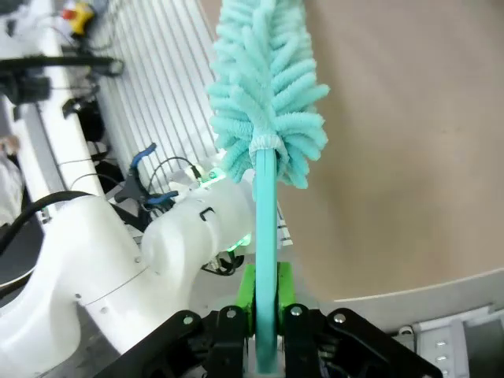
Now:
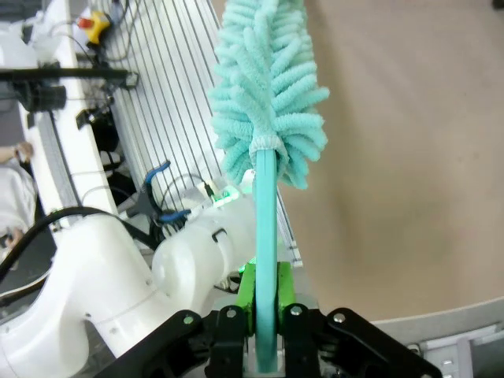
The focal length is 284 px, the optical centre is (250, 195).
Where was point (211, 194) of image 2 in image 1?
[198, 177]
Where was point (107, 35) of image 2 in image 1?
[91, 25]
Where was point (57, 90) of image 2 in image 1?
[42, 81]
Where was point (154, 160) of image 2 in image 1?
[140, 144]
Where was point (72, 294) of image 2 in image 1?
[62, 275]
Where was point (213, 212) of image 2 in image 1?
[200, 192]
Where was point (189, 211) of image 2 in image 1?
[176, 193]
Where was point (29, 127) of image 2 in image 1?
[15, 120]
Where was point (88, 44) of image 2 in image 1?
[73, 35]
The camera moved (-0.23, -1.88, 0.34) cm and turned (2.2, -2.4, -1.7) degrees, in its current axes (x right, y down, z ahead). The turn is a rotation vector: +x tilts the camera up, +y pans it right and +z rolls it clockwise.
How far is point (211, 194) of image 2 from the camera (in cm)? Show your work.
Match in image 1: (198, 177)
Lens distortion: small
Corrected for the turn = (198, 177) rotated by (-2.2, 2.4, 1.7) degrees = (211, 187)
Disparity in y = 187 - 194 = -7 px, too small to triangulate
Estimated depth ≈ 59.9 cm
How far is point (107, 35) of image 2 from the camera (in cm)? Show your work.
Match in image 1: (91, 25)
Lens distortion: too large to triangulate
Estimated depth ≈ 68.7 cm
